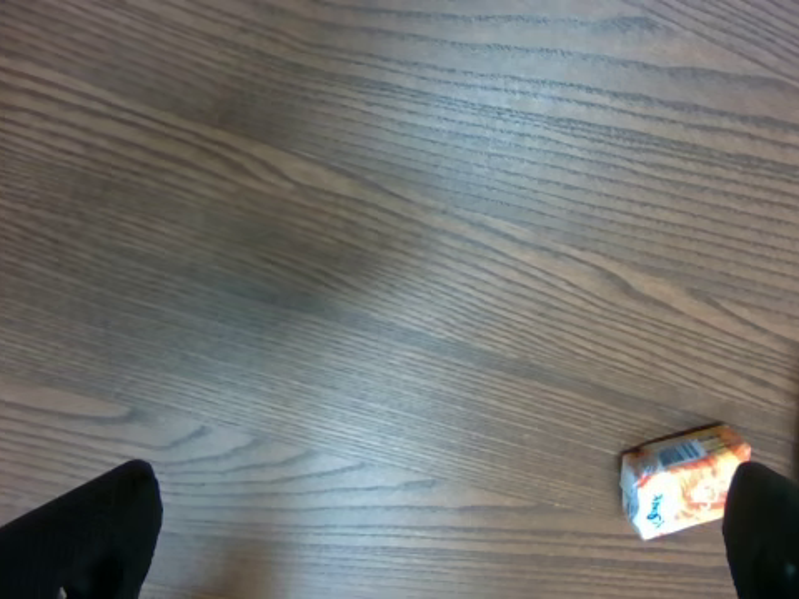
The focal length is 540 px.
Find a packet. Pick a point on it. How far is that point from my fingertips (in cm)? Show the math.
Where the fingertips would meet: at (427, 492), depth ≈ 9.5 cm
Packet: at (676, 473), depth ≈ 32.3 cm
Forward = object depth - fingertip depth = 32.3 - 9.5 = 22.8 cm
Right of the fingertips ≈ 14.7 cm
Down from the fingertips ≈ 7.0 cm
Total distance = √(forward² + right² + down²) = √(22.8² + 14.7² + 7.0²) = 28.0 cm
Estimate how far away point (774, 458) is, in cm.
36.5
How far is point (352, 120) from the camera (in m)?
0.267
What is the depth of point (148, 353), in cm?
29.2
